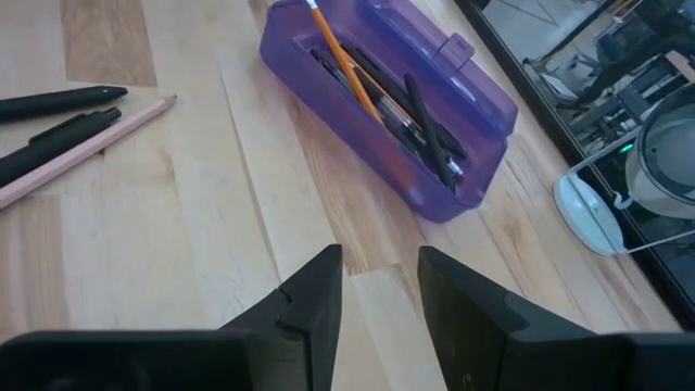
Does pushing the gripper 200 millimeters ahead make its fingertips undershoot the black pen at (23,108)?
No
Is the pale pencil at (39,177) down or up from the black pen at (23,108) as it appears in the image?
Down
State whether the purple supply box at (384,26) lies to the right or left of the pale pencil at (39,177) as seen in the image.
Right
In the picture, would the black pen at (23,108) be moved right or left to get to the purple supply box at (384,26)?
Right
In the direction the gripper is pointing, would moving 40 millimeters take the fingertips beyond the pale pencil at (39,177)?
No
